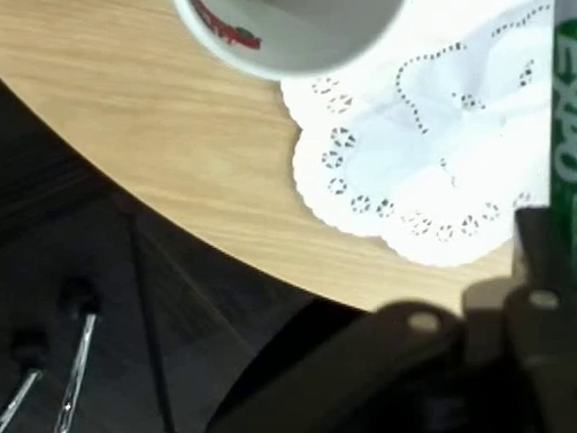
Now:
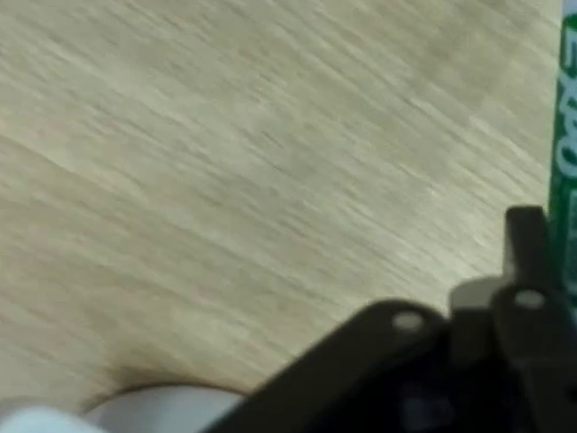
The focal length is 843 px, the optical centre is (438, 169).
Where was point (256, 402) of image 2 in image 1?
on the gripper
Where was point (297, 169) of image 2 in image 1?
out of view
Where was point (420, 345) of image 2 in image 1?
on the gripper
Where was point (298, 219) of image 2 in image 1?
out of view
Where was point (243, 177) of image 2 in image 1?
out of view
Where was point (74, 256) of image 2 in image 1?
out of view
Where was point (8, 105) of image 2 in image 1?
out of view
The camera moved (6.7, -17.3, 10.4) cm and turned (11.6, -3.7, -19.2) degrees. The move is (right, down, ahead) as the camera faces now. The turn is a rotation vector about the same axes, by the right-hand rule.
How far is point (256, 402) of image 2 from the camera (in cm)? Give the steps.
Same point in image 1: it moves with the camera, so can't triangulate
Depth by eye ≈ 10.2 cm
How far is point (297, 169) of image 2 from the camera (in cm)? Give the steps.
Same point in image 1: out of view, so can't triangulate
Depth by eye ≈ 22.6 cm
